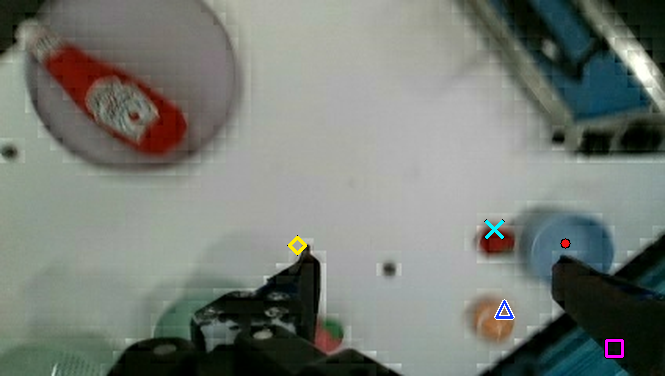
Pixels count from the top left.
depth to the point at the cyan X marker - 56.1 cm
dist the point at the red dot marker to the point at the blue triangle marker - 10.6 cm
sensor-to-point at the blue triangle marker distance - 56.3 cm
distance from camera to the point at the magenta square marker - 13.3 cm
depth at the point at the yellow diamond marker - 55.6 cm
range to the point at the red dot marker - 56.8 cm
